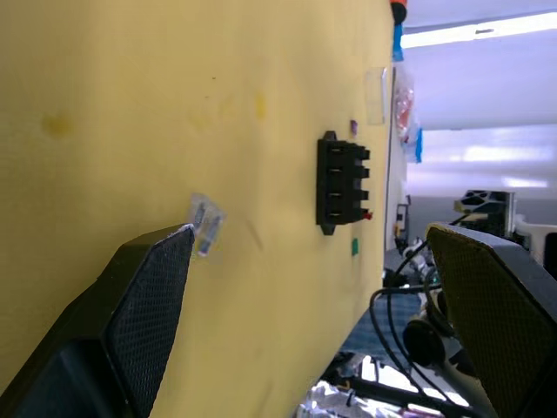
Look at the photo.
Query: What's the camera's distance to the purplish fuse seen at (352,127)? I need it in centimetres. Round it. Number only.
Result: 35
Query: What's the camera's distance to the surface at (265,27)? I need it in centimetres. Round it. Number only.
Result: 16
Query: What's the camera's distance to the surface at (136,153)? I need it in centimetres. Round it. Number only.
Result: 10
Query: What's the camera's distance to the surface at (82,126)? I need it in centimetres. Round it. Number only.
Result: 8
Query: What's the camera's distance to the surface at (191,27)? I need it in centimetres. Round it. Number only.
Result: 12
Query: What's the camera's distance to the surface at (46,28)? I need it in centimetres. Round it. Number only.
Result: 7
Query: Depth reading at the surface at (216,238)? I need it in centimetres. Round it. Number only.
Result: 13
Query: Camera distance of the surface at (204,246)? I need it in centimetres. Round it. Number only.
Result: 13
